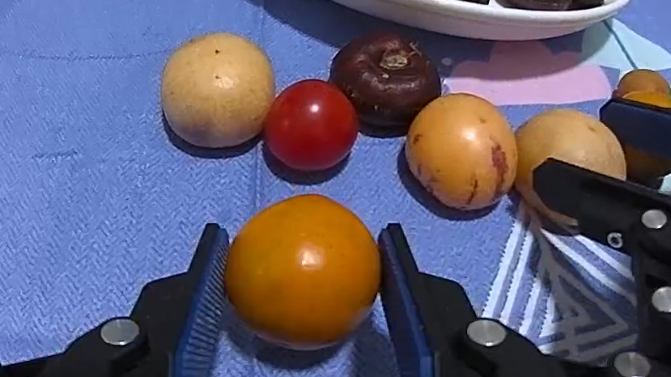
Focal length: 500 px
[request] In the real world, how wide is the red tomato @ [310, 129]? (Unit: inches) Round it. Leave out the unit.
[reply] 1
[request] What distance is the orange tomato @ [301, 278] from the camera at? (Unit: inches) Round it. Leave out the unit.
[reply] 4
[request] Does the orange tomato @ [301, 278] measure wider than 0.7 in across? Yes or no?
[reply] Yes.
